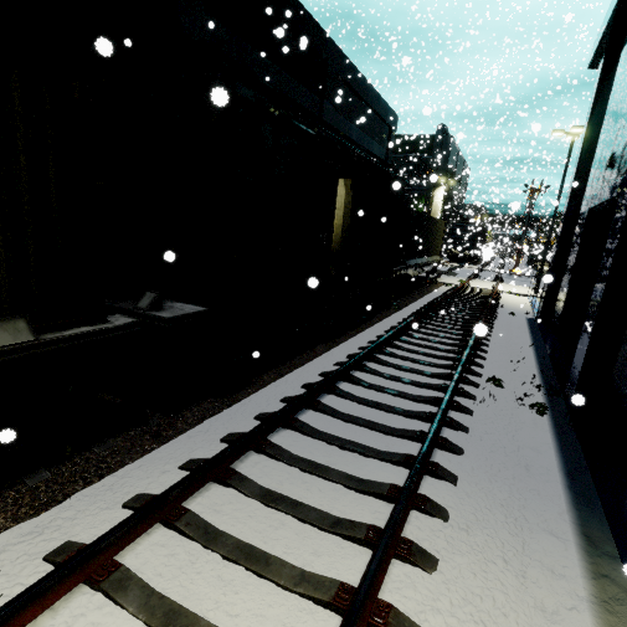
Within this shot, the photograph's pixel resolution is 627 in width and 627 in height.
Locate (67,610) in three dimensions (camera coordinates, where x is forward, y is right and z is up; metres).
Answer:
(2.91, -1.82, -2.21)

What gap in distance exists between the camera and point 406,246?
19168mm

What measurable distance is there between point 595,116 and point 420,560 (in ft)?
57.3

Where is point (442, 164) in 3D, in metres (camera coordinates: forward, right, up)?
(49.43, 16.09, 18.21)

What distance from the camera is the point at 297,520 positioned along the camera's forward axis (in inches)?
158

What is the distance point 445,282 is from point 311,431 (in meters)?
23.9

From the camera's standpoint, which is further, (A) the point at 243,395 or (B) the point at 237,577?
(A) the point at 243,395

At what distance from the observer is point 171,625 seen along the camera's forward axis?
284 cm

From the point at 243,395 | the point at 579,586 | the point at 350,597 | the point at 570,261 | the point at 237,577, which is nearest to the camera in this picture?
the point at 350,597

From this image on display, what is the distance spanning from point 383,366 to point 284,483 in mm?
4850

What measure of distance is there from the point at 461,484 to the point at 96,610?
3.97 m

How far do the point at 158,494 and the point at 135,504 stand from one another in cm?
21

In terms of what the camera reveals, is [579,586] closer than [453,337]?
Yes

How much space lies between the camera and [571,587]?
357 centimetres

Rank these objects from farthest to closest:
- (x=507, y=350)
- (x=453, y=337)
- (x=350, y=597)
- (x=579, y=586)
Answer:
(x=453, y=337)
(x=507, y=350)
(x=579, y=586)
(x=350, y=597)

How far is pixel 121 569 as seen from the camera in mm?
3195

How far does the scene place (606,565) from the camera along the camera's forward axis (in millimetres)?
3863

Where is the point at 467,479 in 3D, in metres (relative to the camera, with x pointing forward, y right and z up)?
(4.96, 2.01, -2.17)

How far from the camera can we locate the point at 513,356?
11250 mm

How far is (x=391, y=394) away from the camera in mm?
7416

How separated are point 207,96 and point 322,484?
5548mm

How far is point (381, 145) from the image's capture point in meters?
27.6

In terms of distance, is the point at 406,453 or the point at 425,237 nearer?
the point at 406,453
